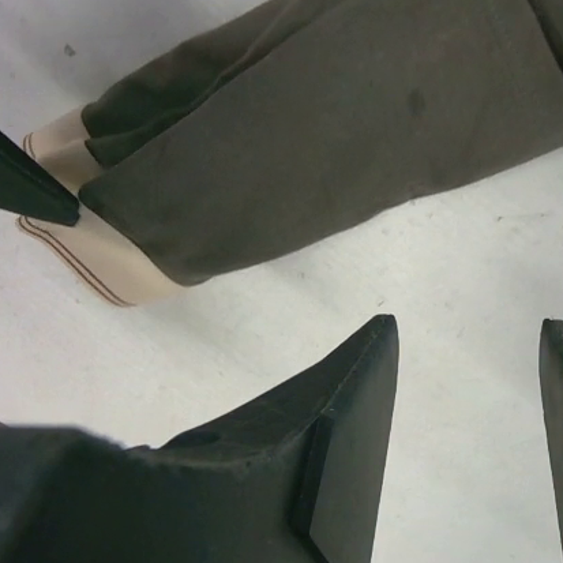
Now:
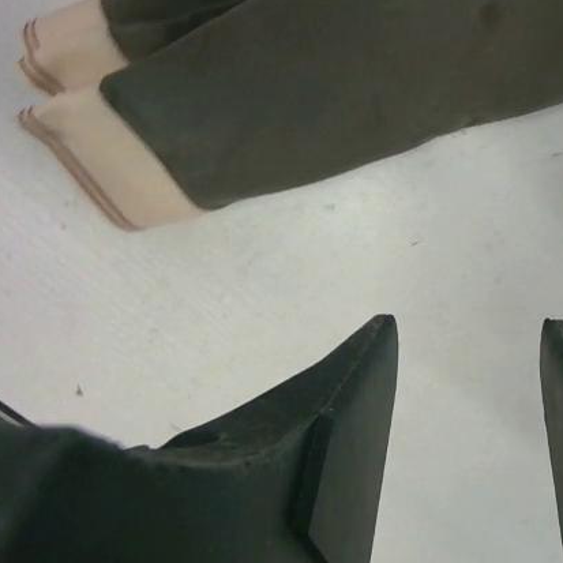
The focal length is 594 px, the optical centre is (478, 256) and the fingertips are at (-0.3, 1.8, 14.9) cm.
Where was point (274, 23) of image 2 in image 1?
[223, 126]
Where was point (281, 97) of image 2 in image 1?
[240, 186]
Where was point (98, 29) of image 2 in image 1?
[81, 140]
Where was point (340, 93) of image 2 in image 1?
[291, 179]
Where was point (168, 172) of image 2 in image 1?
[149, 256]
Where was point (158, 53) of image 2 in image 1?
[130, 157]
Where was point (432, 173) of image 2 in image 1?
[387, 241]
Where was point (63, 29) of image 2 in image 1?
[53, 140]
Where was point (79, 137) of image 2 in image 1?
[69, 232]
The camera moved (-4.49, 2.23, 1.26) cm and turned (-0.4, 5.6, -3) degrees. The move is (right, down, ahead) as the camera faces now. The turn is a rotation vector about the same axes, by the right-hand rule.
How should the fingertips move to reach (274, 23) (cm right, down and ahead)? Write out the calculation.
Match in image 1: (223, 126)
Lens distortion: small
Corrected for the turn = (223, 126) rotated by (0.4, -5.6, 3) degrees = (158, 100)
Parallax in x = 158 - 274 = -116 px
Pixels from centre = 158 - 478 = -320 px
Depth = (focal length · move right - pixels from centre · move ahead) / parallax = (594 · (-4.49) - (-320) · 1.26) / (-116) = (-2667.06 - (-403.2)) / (-116) = -2263.86 / (-116) = 19.5 cm
Right of the camera = (x - centre x) · depth / focal length = (274 - 478) · 19.5 / 594 = -6.7 cm
Down from the camera = (y - centre y) · depth / focal length = (23 - 256) · 19.5 / 594 = -7.6 cm
Offset = (right, down, depth) - fingertips = (-6.7, -7.6, 19.5) - (-0.3, 1.8, 14.9) = (-6.4, -9.4, 4.6) cm
If I closed now, would that point be between the fingertips? no
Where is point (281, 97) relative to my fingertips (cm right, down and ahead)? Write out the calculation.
Match in image 1: (240, 186)
Lens distortion: small
Corrected for the turn = (240, 186) rotated by (0.4, -5.6, 3) degrees = (174, 164)
Parallax in x = 174 - 281 = -107 px
Pixels from centre = 174 - 478 = -304 px
Depth = (focal length · move right - pixels from centre · move ahead) / parallax = (594 · (-4.49) - (-304) · 1.26) / (-107) = (-2667.06 - (-383.04)) / (-107) = -2284.02 / (-107) = 21.3 cm
Right of the camera = (x - centre x) · depth / focal length = (281 - 478) · 21.3 / 594 = -7.1 cm
Down from the camera = (y - centre y) · depth / focal length = (97 - 256) · 21.3 / 594 = -5.7 cm
Offset = (right, down, depth) - fingertips = (-7.1, -5.7, 21.3) - (-0.3, 1.8, 14.9) = (-6.8, -7.5, 6.4) cm
If I closed now, would that point be between the fingertips? no
